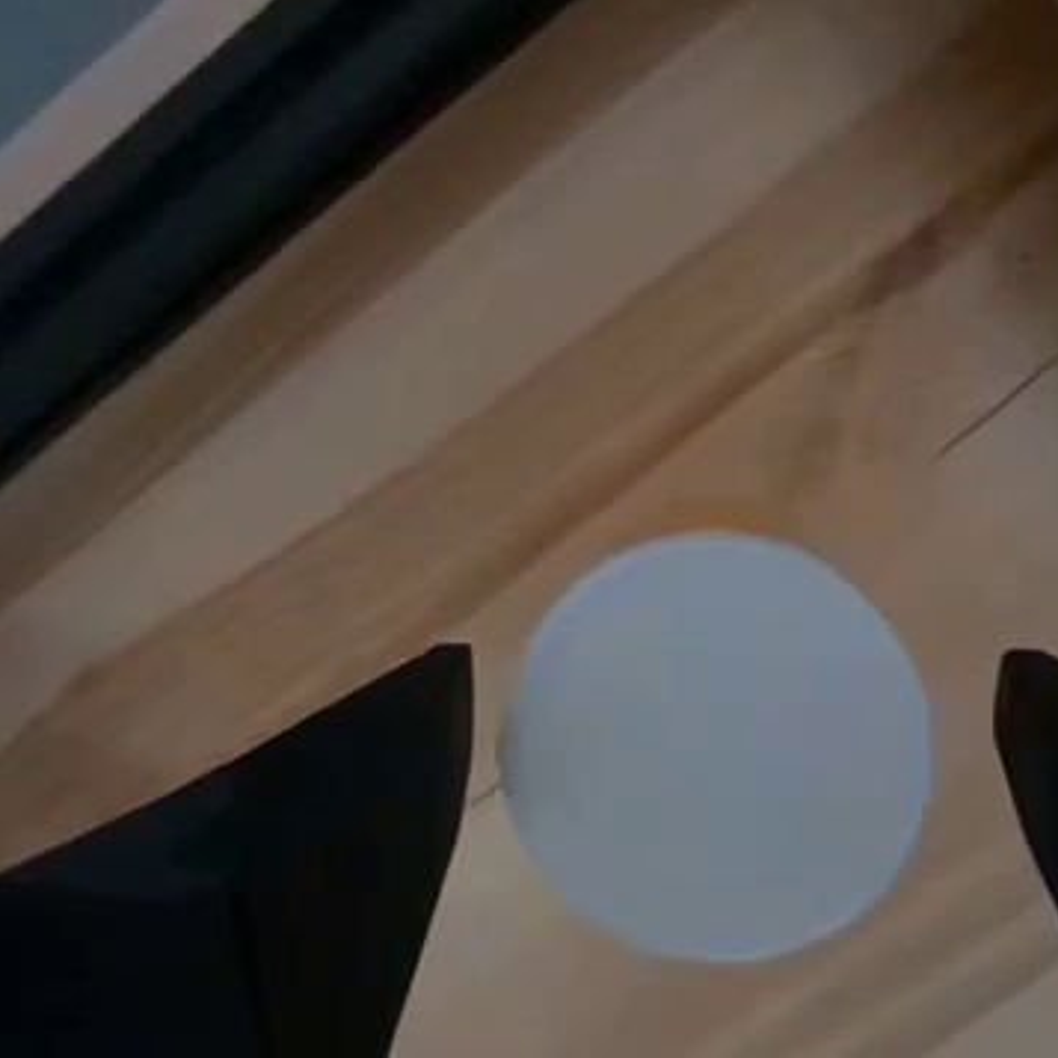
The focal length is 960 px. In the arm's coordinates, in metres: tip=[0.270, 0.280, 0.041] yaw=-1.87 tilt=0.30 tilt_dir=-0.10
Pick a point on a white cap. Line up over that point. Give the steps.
White cap: pixel (715, 745)
Spot straight below the gripper: (756, 700)
Error right in the image: about -0.004 m
Error up in the image: about -0.001 m
Image right, in the arm's axes = (cos(yaw), sin(yaw)) = (cos(-1.87), sin(-1.87)) = (-0.295, -0.956)
Image up, in the arm's axes = (-sin(yaw), cos(yaw)) = (0.956, -0.295)
Move = error right * image right + error up * image up = -0.004 * (-0.295, -0.956) + (-0.001) * (0.956, -0.295) = (0.000, 0.004) m
Goal = tip + move = (0.270, 0.280) + (0.000, 0.004) = (0.270, 0.284) m
Distance to move = sqrt(0.000^2 + 0.004^2) = 0.004 m
Lined up before the move (within 0.02 m)? 0.004 < 0.02, so yes
